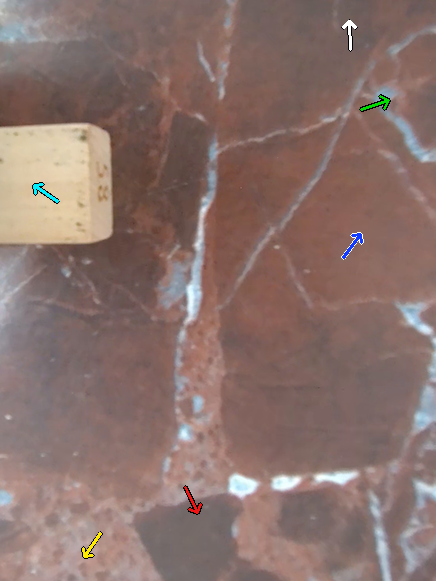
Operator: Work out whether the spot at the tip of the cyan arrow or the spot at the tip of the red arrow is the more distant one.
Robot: My answer is the spot at the tip of the red arrow.
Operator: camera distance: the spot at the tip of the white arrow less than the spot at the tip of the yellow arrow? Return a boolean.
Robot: True
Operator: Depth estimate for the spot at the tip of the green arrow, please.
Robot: It's roughly 8.0 centimeters from the lens.
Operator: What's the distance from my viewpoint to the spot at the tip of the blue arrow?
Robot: About 8.9 centimeters.
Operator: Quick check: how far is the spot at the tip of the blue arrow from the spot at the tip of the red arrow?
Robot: approx 7.7 centimeters
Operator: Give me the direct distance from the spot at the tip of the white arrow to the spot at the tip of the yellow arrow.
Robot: Roughly 14.3 centimeters.
